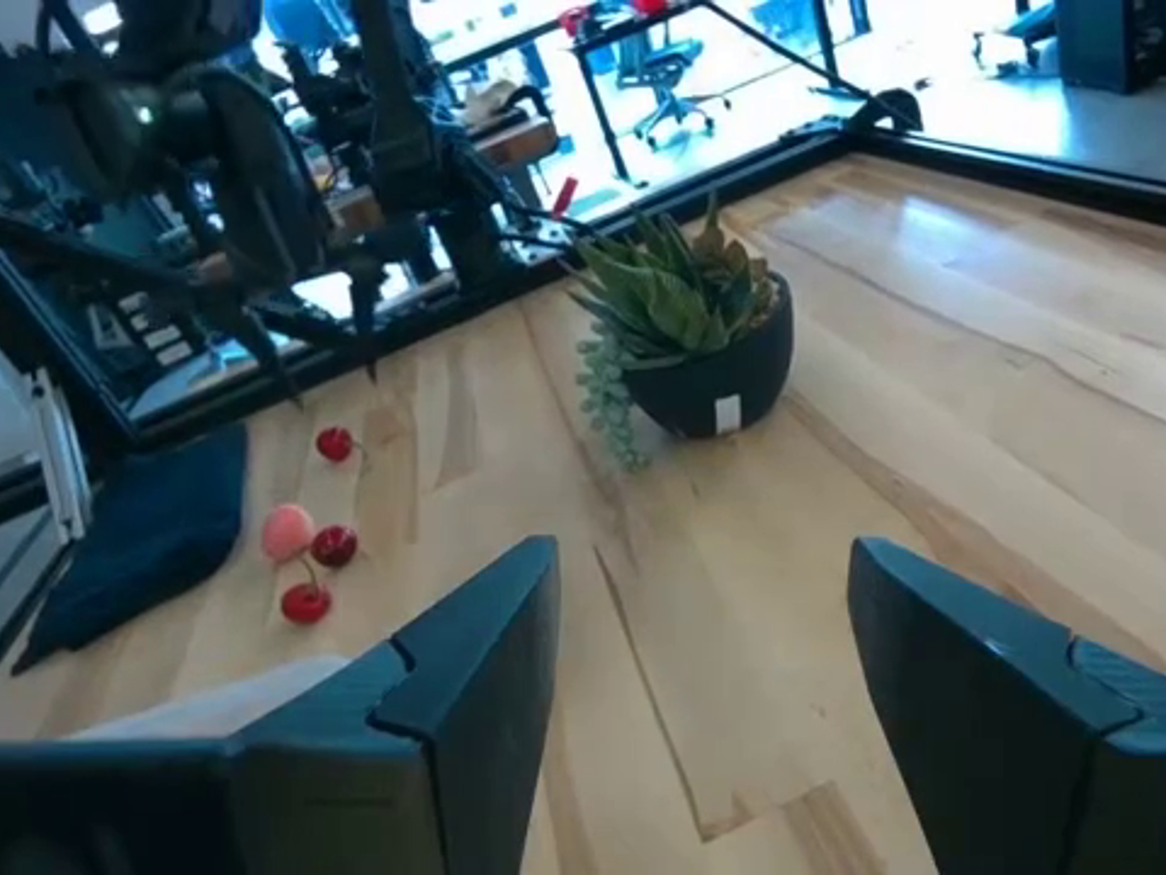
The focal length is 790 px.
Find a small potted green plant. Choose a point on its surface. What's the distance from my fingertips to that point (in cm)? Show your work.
Where the fingertips would meet: pixel (728, 574), depth ≈ 10.9 cm
Small potted green plant: pixel (688, 353), depth ≈ 36.9 cm
Ahead = object depth - fingertip depth = 36.9 - 10.9 = 26.0 cm
Right of the fingertips ≈ 0.7 cm
Down from the fingertips ≈ -5.9 cm
Straight-line distance = √(ahead² + right² + down²) = √(26.0² + 0.7² + (-5.9)²) = 26.7 cm
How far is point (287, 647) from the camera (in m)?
0.39
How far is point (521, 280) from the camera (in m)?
0.72
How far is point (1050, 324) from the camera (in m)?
0.40
